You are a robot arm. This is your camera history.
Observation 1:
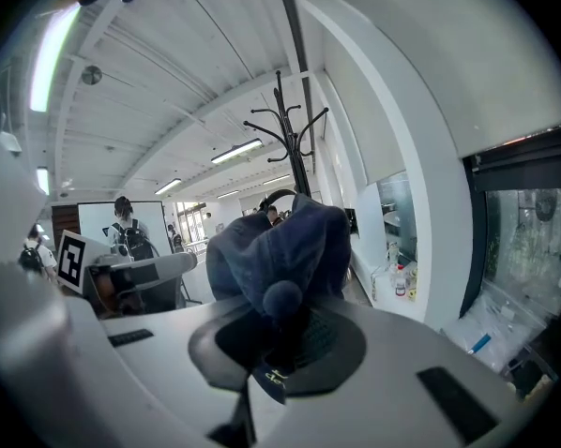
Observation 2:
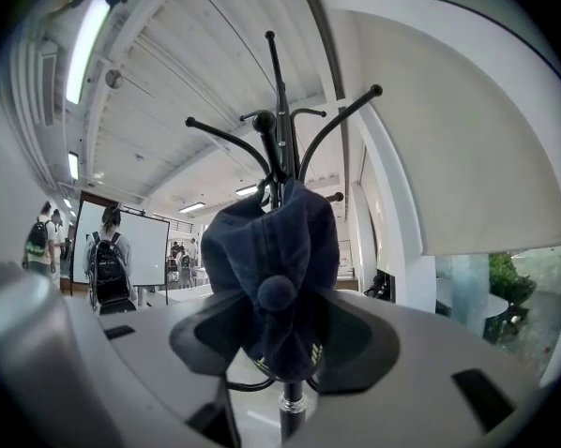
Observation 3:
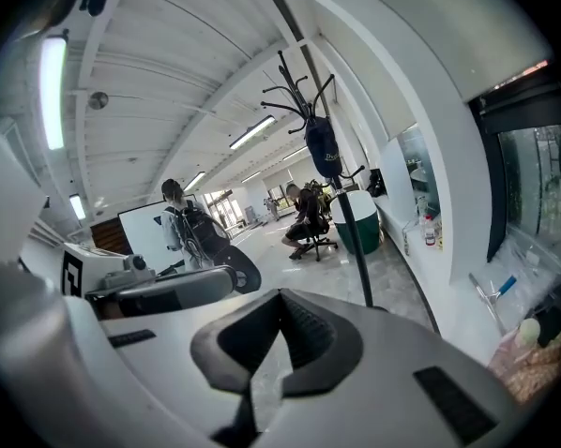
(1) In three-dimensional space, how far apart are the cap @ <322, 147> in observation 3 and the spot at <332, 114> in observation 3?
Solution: 10.3 ft
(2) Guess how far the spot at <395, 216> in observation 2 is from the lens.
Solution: 2.4 ft
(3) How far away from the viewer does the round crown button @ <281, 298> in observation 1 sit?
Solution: 0.2 ft
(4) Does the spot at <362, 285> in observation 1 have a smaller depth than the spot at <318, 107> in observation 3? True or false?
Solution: true
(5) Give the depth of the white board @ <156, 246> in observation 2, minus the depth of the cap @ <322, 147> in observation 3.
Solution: 3.4 ft
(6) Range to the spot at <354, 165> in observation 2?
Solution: 7.0 ft
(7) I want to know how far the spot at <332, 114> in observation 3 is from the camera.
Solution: 8.6 ft
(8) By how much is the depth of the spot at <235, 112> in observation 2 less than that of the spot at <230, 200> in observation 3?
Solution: 9.6 ft
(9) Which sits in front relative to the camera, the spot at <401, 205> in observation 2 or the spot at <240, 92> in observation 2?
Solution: the spot at <401, 205> in observation 2
